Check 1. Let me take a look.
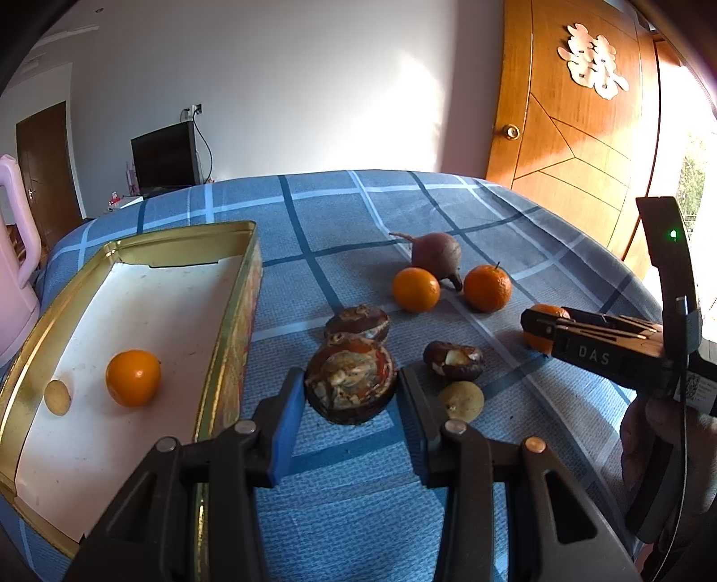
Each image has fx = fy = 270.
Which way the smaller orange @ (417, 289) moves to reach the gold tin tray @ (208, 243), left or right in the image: left.
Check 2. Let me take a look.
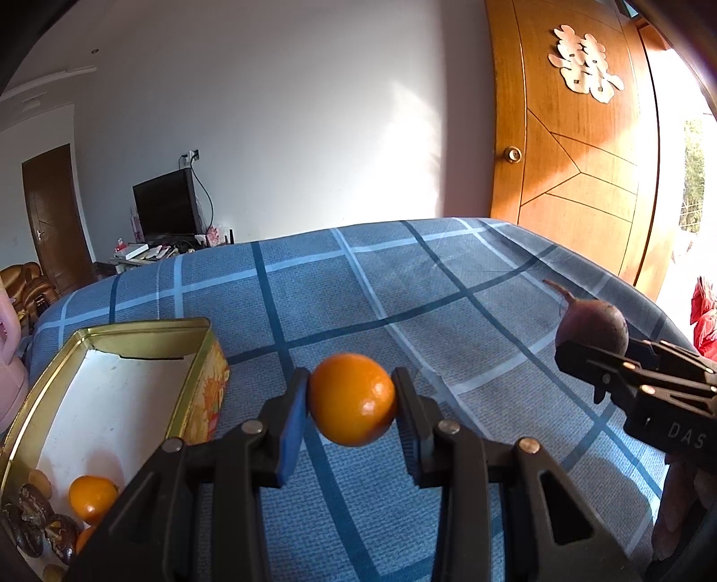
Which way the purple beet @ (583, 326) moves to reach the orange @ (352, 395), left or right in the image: left.
